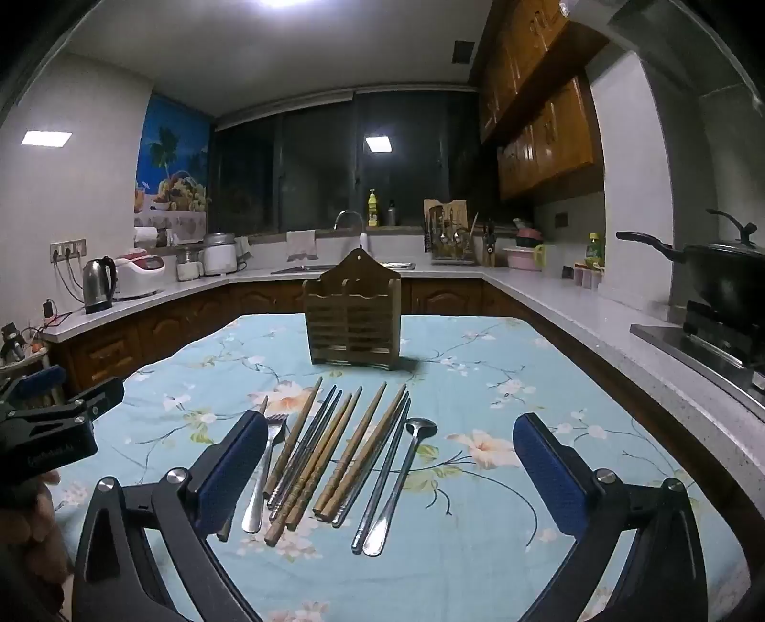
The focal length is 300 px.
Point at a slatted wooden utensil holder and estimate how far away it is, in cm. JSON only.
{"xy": [354, 301], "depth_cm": 43.9}
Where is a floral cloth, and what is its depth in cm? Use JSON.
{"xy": [474, 536], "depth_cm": 16.6}
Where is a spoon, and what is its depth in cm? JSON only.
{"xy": [420, 428], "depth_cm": 30.2}
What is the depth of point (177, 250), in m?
1.631
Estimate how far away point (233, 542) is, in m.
0.150
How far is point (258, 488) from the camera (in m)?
0.208
